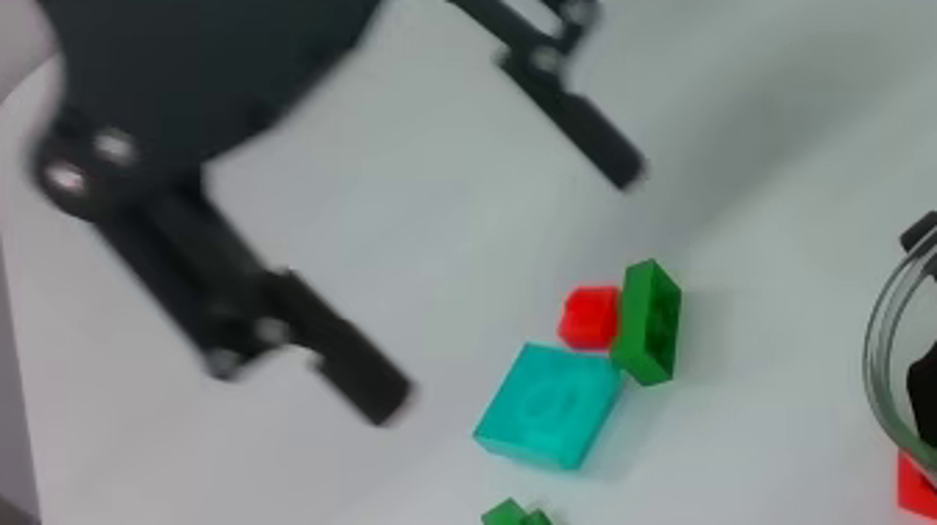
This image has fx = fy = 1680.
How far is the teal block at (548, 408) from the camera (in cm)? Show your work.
Actual size ≈ 3.2 cm
Endpoints: (523, 460), (576, 353)
Apparent size = √((576 − 523)² + (460 − 353)²) = 119 px
Distance from the camera = focal length × actual size / apparent size = 1680 × 3.2 / 119 = 45.2 cm
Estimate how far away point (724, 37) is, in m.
0.53
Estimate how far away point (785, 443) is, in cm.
40.5
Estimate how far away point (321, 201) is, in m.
0.59
